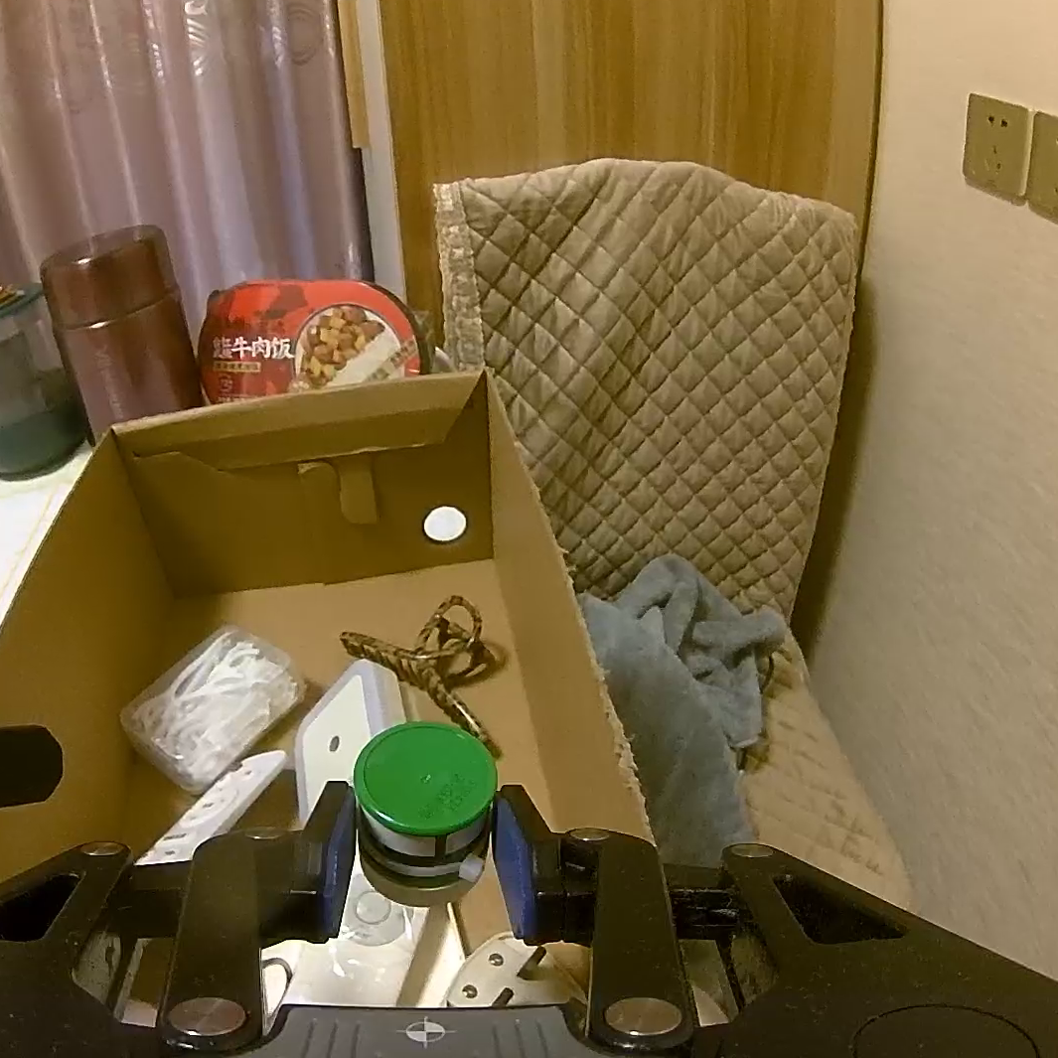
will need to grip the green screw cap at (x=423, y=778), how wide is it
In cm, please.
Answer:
2.7 cm.
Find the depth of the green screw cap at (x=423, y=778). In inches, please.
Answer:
5.4 in.
